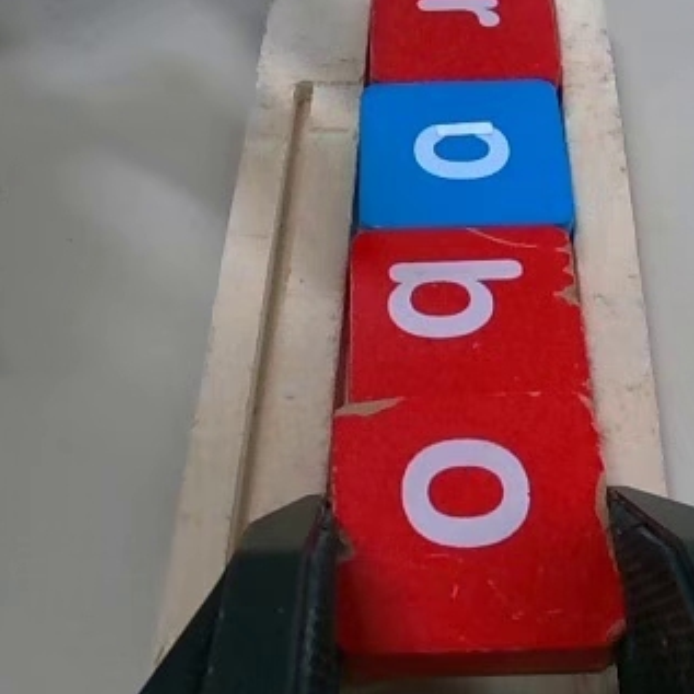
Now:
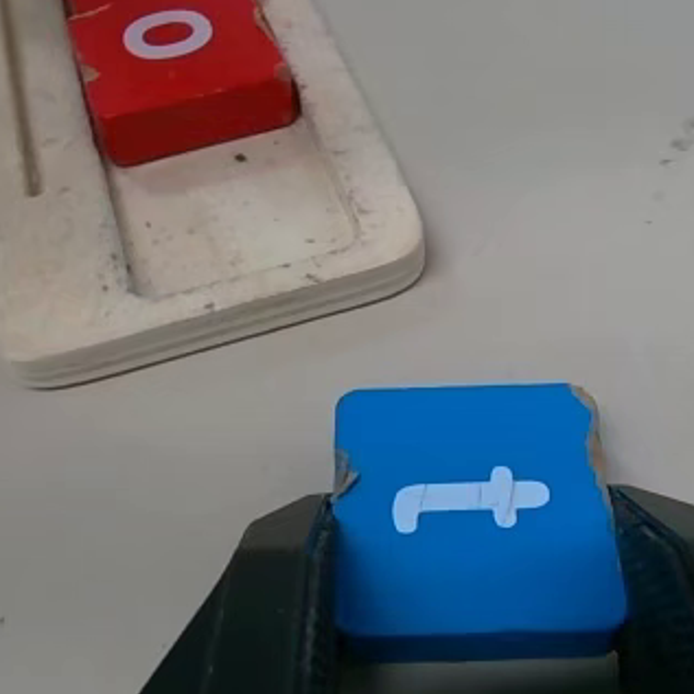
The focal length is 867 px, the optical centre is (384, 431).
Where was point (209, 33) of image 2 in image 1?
[513, 521]
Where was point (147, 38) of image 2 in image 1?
[430, 496]
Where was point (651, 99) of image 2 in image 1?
out of view
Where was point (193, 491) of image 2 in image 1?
out of view
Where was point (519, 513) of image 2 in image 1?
moved
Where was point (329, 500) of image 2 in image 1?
on the gripper
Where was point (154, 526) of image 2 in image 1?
out of view
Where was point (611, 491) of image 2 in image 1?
on the gripper
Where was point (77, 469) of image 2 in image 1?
out of view
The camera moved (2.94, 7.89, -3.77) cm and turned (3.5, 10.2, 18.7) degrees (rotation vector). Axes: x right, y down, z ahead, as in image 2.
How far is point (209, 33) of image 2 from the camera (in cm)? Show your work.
Same point in image 1: (513, 521)
Lens distortion: small
Without the rotation = (513, 521) rotated by (-3.5, -10.2, -18.7) degrees = (391, 551)
Parallax in y = 551 - 33 = 518 px
Pixels from centre = 551 - 431 = 120 px
Depth = (focal length * move down - pixels from centre * move ahead) / parallax = (867 * 7.89 - 120 * (-3.77)) / 518 = (6840.63 - (-452.4)) / 518 = 7293.03 / 518 = 14.1 cm
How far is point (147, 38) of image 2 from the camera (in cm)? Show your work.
Same point in image 1: (430, 496)
Lens distortion: small
Without the rotation = (430, 496) rotated by (-3.5, -10.2, -18.7) degrees = (305, 556)
Parallax in y = 556 - 38 = 518 px
Pixels from centre = 556 - 431 = 125 px
Depth = (focal length * move down - pixels from centre * move ahead) / parallax = (867 * 7.89 - 125 * (-3.77)) / 518 = (6840.63 - (-471.25)) / 518 = 7311.88 / 518 = 14.1 cm
